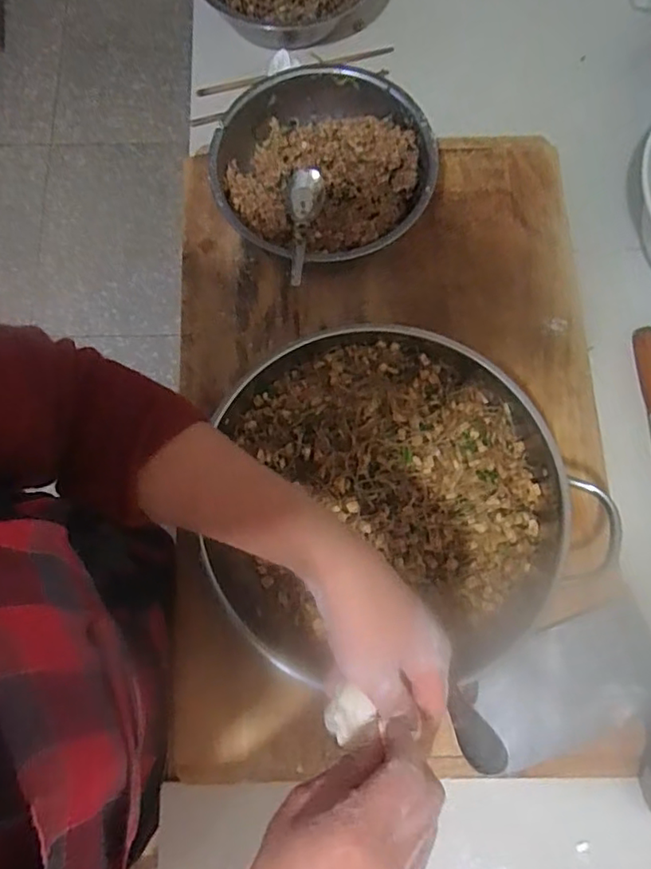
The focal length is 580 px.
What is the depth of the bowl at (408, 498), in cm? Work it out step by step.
Edges: (199, 543), (619, 543)
Real size ≈ 39.7 cm
Apparent size = 619 − 199 = 420 px
Depth = focal length × real size ÷ apparent size = 580 × 39.7 ÷ 420 = 54.8 cm
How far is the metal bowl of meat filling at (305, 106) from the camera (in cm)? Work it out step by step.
Edges: (208, 163), (439, 163)
Real size ≈ 25.7 cm
Apparent size = 439 − 208 = 231 px
Depth = focal length × real size ÷ apparent size = 580 × 25.7 ÷ 231 = 64.5 cm
